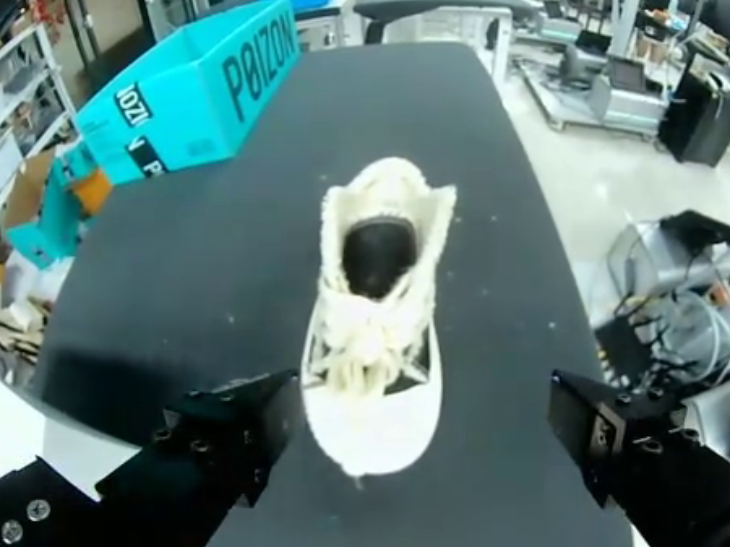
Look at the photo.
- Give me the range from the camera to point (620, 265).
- 0.858 m
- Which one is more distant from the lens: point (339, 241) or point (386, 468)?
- point (339, 241)
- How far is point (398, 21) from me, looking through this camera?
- 1.103 m
